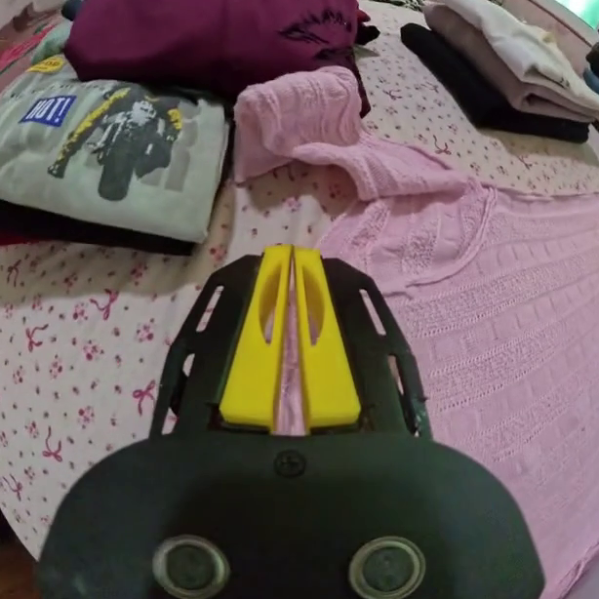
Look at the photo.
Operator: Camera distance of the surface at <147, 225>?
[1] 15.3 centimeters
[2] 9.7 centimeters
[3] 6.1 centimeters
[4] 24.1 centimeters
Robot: 1
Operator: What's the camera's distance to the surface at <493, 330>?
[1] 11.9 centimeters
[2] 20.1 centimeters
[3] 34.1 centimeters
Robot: 2
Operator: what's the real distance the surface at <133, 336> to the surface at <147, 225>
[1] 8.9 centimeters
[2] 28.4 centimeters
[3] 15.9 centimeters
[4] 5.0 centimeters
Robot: 1
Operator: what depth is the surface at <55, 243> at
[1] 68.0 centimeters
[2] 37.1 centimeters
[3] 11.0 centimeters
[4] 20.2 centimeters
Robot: 4
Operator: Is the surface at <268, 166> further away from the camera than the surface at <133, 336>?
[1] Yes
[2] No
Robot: 1
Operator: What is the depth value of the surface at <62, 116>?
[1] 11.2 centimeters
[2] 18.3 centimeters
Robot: 1
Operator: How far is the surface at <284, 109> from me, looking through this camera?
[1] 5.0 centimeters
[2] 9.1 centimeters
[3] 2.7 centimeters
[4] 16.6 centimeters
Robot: 4
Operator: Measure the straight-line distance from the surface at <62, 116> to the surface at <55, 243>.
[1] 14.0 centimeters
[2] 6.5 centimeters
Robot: 1
